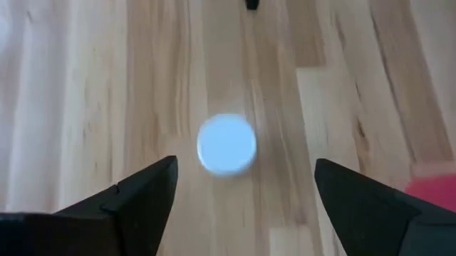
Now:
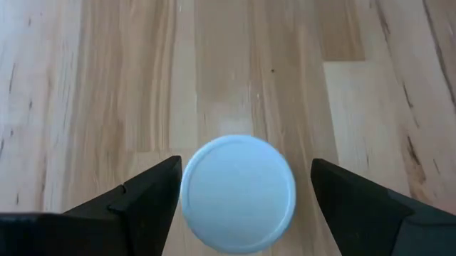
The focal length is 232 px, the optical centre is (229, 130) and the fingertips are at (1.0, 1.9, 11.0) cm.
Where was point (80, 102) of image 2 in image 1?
[130, 104]
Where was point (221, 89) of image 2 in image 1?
[224, 92]
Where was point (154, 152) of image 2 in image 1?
[180, 134]
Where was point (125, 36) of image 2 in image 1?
[157, 57]
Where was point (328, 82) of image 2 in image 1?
[299, 83]
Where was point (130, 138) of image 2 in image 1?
[163, 125]
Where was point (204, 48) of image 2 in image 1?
[211, 64]
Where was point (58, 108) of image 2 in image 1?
[116, 109]
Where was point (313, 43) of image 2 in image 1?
[289, 55]
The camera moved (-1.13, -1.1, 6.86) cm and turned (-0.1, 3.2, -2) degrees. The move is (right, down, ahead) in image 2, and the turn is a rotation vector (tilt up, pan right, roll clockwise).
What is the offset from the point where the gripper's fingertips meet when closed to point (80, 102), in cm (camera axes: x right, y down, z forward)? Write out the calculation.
In image 1: (130, 104)
Lens distortion: small
Without the rotation = (130, 104) rotated by (0.1, -3.2, 2) degrees = (115, 99)
Disparity in x = 115 - 80 = 35 px
Pixels from centre = 115 - 229 = -114 px
Depth = (focal length × move right - pixels from centre × move ahead) / disparity = (232 × (-1.13) - (-114) × 6.86) / 35 = (-262.16 - (-782.04)) / 35 = 519.88 / 35 = 14.9 cm
Right of the camera = (x - centre x) × depth / focal length = (80 - 229) × 14.9 / 232 = -9.6 cm
Down from the camera = (y - centre y) × depth / focal length = (102 - 130) × 14.9 / 232 = -1.8 cm
Offset = (right, down, depth) - fingertips = (-9.6, -1.8, 14.9) - (1.0, 1.9, 11.0) = (-10.6, -3.7, 3.9) cm
Between the fingers? no
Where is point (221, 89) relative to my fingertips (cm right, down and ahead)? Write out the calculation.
In image 1: (224, 92)
Lens distortion: small
Without the rotation = (224, 92) rotated by (0.1, -3.2, 2) degrees = (212, 91)
Disparity in x = 212 - 221 = -9 px, too small to triangulate
Depth ≈ 15.2 cm
Right of the camera = (x - centre x) × depth / focal length = (221 - 229) × 15.2 / 232 = -0.5 cm
Down from the camera = (y - centre y) × depth / focal length = (89 - 130) × 15.2 / 232 = -2.7 cm
Offset = (right, down, depth) - fingertips = (-0.5, -2.7, 15.2) - (1.0, 1.9, 11.0) = (-1.5, -4.6, 4.2) cm
Between the fingers? no
